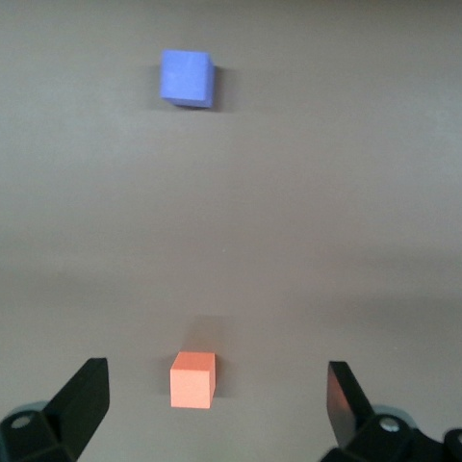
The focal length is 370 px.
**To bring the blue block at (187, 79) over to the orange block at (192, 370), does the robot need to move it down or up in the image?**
Down

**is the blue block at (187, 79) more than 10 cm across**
No

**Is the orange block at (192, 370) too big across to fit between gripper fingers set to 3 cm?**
Yes

